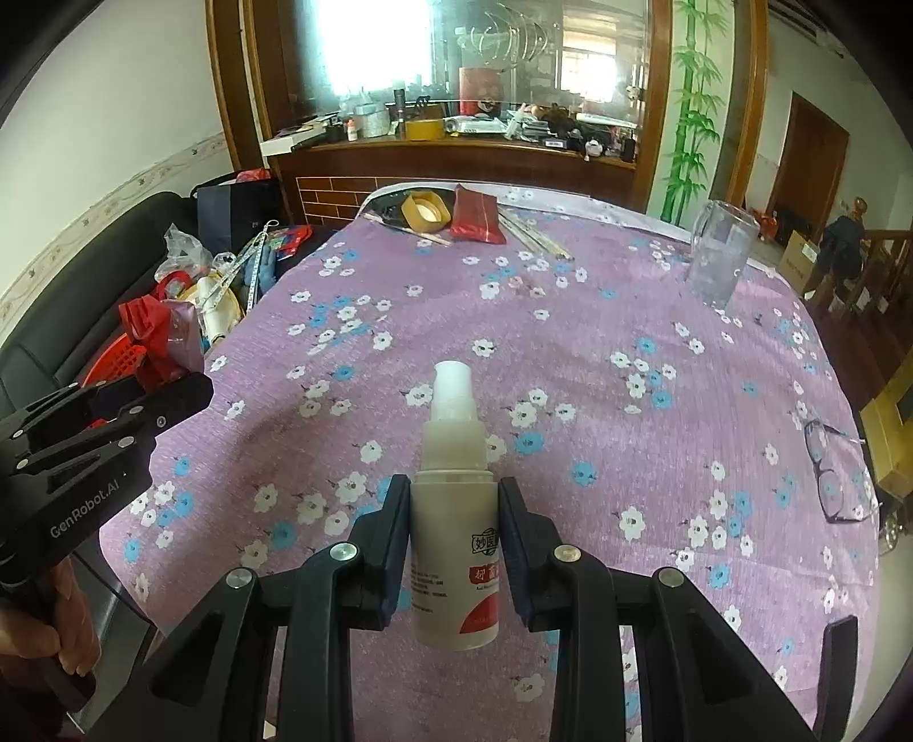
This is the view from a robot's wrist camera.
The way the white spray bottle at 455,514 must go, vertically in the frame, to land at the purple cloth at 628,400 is up.
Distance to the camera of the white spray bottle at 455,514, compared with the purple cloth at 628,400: closer.
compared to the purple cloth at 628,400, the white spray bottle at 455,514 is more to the left in this shot.
